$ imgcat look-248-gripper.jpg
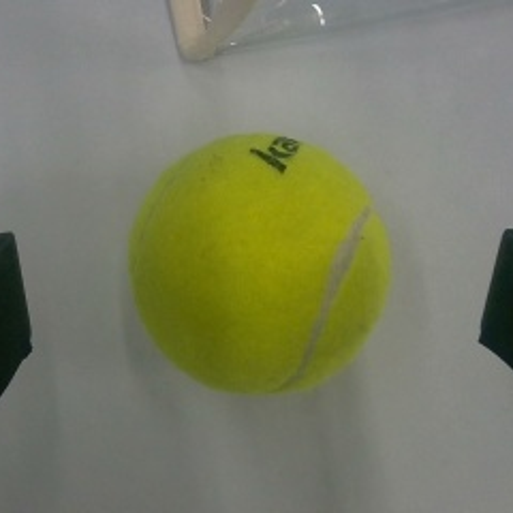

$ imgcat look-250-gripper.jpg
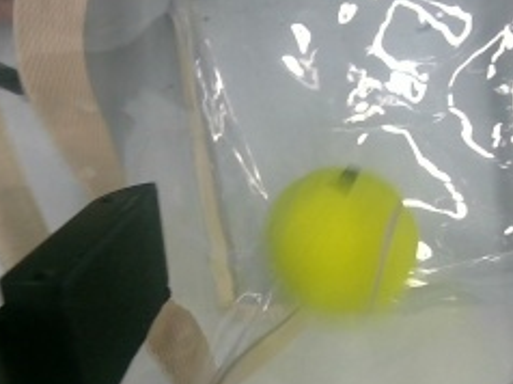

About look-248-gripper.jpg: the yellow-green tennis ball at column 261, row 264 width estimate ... 6 centimetres.
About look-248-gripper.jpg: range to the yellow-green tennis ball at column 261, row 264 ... 9 centimetres.
